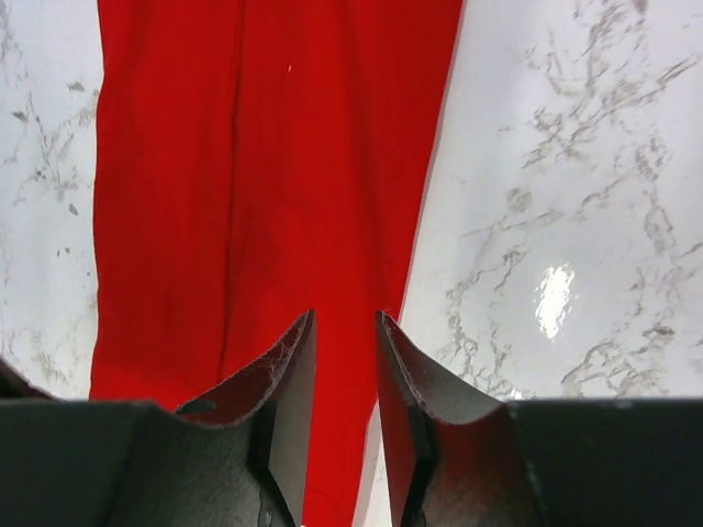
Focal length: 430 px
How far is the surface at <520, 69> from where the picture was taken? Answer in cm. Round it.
Looks like 22 cm.
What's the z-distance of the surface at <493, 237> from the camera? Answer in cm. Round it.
Looks like 23 cm.
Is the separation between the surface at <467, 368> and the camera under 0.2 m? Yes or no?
no
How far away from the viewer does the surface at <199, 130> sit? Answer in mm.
Estimated at 274 mm.
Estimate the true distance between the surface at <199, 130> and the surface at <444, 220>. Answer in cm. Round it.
~16 cm
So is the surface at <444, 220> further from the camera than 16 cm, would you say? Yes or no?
yes
